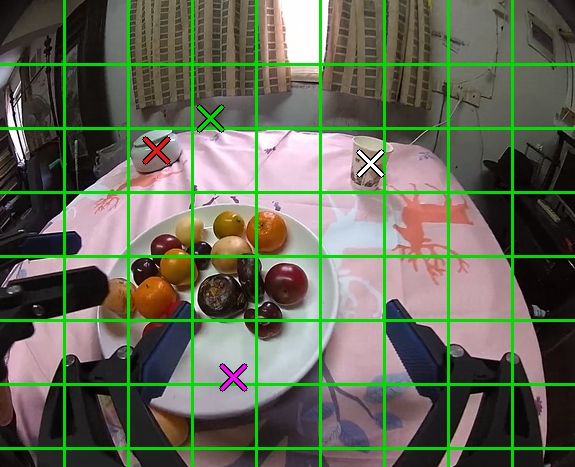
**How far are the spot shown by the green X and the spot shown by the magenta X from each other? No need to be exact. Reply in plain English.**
The distance separating the spot shown by the green X and the spot shown by the magenta X is roughly 50 inches.

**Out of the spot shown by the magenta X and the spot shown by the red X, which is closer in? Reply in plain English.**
Between the spot shown by the magenta X and the spot shown by the red X, the lens is nearest to the spot shown by the magenta X.

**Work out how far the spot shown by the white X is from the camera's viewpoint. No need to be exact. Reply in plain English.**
The distance from the camera to the spot shown by the white X is 14 inches.

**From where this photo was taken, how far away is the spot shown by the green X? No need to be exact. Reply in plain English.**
The distance between the lens and the spot shown by the green X is 44 inches.

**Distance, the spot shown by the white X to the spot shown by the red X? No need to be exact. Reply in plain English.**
The 3D distance between the spot shown by the white X and the spot shown by the red X comes to 19 inches.

